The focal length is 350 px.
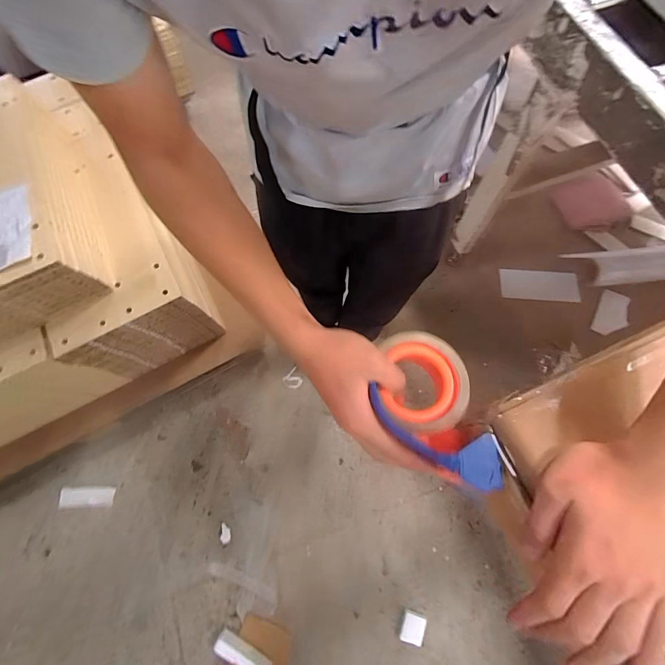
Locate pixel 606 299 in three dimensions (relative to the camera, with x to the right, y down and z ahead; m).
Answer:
(1.066, -0.127, 1.360)

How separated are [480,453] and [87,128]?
149.5 centimetres

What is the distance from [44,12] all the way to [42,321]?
34.09 inches

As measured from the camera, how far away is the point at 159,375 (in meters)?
1.13

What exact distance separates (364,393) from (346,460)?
0.96m

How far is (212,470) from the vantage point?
46.87 inches

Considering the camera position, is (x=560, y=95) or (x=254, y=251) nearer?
(x=254, y=251)

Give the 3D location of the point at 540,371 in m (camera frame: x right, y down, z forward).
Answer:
(0.758, 0.143, 1.273)

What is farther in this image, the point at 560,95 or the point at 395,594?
the point at 395,594

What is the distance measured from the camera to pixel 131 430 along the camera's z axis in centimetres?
123.1

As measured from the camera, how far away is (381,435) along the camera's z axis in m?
0.30

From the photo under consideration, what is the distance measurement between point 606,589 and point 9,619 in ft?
5.25

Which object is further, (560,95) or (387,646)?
(387,646)

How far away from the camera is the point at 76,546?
3.728 feet

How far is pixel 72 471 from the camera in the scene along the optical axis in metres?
1.17

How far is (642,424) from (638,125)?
25.00 inches

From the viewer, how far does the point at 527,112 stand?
811 millimetres

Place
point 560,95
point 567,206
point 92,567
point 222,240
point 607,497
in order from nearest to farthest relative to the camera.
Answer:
point 607,497
point 222,240
point 560,95
point 92,567
point 567,206

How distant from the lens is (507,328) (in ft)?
4.50

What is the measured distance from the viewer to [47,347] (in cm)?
88.4

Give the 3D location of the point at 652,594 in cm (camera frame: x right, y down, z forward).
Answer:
(21.5, 17.6, 23.5)

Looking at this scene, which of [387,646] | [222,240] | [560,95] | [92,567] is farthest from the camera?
[92,567]

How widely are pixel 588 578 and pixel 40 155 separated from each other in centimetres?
140.7
